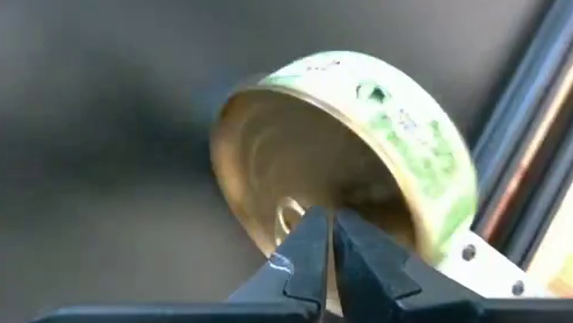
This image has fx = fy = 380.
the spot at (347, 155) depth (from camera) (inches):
3.8
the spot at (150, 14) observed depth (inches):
5.2
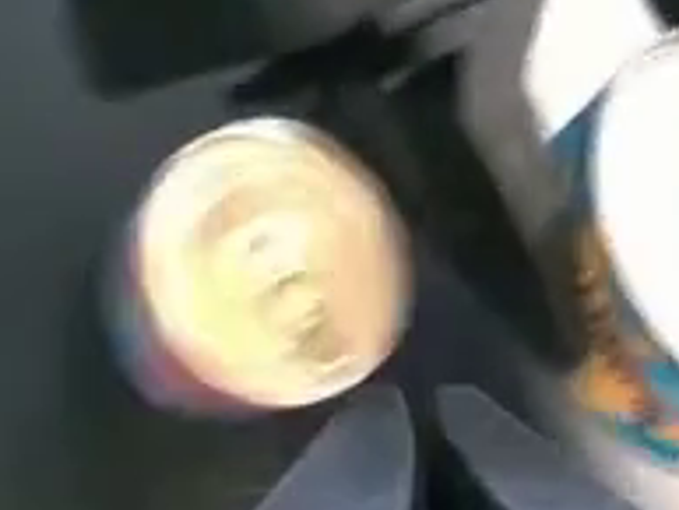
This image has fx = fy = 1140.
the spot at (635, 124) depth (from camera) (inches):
8.6
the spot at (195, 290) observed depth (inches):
13.0
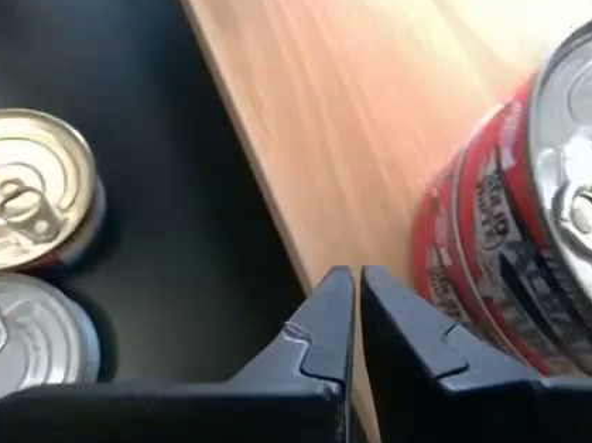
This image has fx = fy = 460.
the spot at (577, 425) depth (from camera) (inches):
1.3
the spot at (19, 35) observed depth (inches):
12.6
